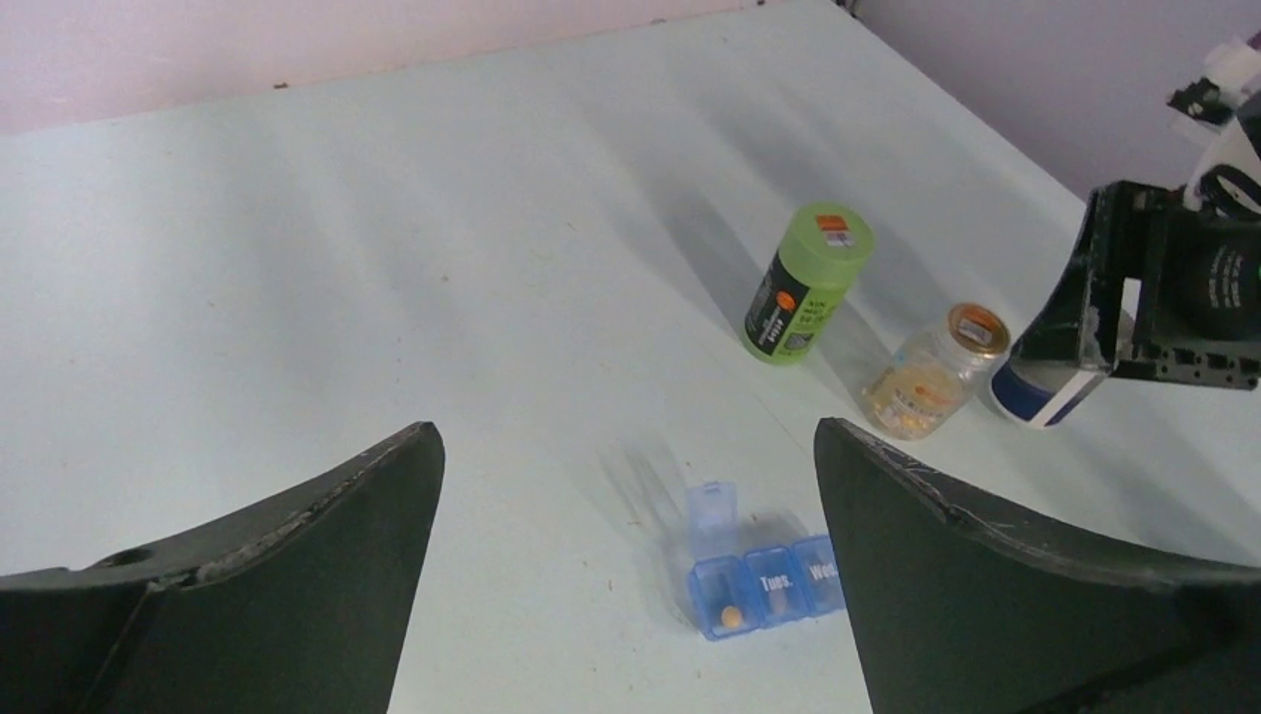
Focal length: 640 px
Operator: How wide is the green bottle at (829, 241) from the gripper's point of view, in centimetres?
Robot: 4.6cm
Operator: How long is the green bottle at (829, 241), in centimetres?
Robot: 11.3cm
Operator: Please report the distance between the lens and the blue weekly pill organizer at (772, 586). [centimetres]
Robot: 33.0cm
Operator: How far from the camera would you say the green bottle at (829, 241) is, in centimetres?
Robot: 36.4cm
